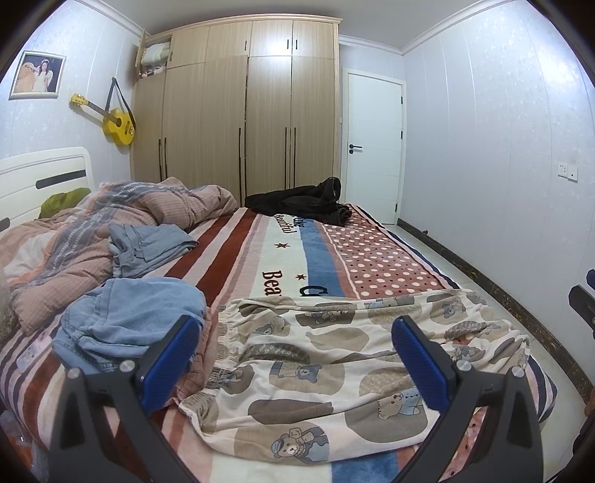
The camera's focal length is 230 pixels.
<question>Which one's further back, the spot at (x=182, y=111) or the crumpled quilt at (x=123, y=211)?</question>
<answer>spot at (x=182, y=111)</answer>
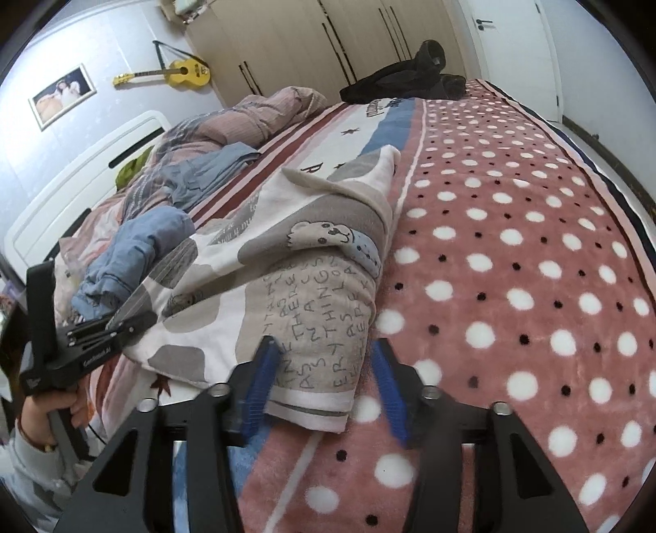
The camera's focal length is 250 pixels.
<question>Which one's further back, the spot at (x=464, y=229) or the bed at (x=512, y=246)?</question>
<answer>spot at (x=464, y=229)</answer>
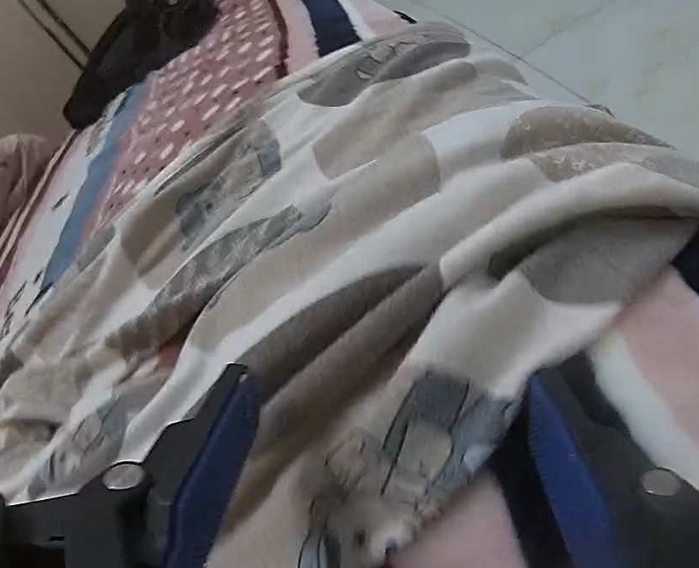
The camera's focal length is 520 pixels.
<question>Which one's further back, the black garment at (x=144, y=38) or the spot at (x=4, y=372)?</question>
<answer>black garment at (x=144, y=38)</answer>
